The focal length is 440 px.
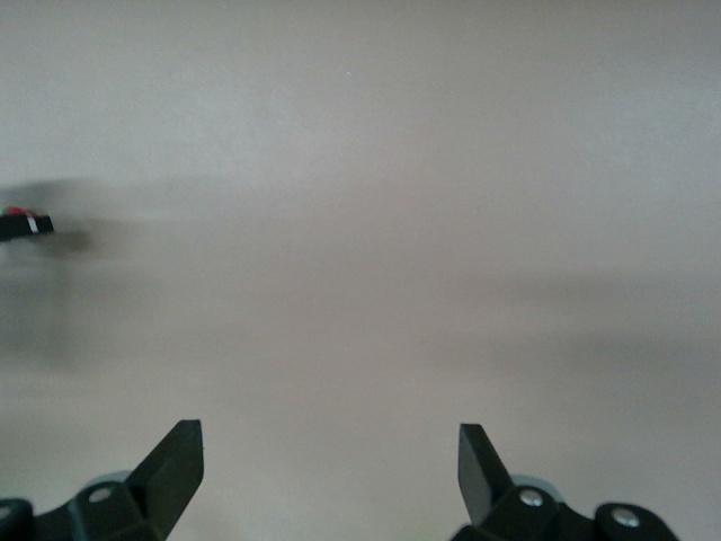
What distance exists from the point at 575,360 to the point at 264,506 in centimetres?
48.6

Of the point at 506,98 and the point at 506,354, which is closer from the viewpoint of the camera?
the point at 506,98

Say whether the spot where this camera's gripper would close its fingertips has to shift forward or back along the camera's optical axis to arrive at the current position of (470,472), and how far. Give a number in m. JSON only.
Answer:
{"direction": "back", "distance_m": 0.033}

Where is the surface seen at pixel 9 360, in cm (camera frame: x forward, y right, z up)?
(63.4, -52.0, -12.9)

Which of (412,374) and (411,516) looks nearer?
(412,374)

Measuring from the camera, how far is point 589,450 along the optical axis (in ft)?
1.869

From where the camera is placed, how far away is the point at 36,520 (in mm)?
104

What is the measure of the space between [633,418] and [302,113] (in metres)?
0.567

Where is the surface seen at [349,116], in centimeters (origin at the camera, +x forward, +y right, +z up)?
(51.8, -1.6, 18.5)

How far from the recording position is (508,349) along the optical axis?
55.5cm

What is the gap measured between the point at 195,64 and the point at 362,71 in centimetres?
20.3

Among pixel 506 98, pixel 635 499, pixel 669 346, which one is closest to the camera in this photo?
pixel 506 98

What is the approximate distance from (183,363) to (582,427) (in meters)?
0.545

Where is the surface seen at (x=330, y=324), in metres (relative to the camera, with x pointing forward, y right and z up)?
(0.573, -0.043, -0.068)

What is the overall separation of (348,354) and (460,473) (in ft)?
1.443

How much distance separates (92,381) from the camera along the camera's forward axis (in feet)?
2.058

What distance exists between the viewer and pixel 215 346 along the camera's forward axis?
23.46 inches

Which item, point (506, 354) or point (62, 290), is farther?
point (62, 290)

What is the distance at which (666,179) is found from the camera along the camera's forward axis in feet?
1.627

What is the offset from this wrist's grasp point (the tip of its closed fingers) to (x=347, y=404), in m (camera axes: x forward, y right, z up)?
(0.429, -0.011, -0.120)

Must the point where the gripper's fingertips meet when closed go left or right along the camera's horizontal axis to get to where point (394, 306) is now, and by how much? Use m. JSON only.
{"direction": "right", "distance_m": 0.051}

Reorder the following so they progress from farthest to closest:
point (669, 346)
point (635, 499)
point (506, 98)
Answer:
point (635, 499) → point (669, 346) → point (506, 98)

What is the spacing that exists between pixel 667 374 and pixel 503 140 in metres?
0.358

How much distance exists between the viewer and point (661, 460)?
562 millimetres

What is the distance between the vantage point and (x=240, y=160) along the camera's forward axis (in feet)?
1.777

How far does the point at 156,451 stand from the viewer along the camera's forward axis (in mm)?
126

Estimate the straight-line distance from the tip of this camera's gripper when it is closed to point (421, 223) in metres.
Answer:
0.398
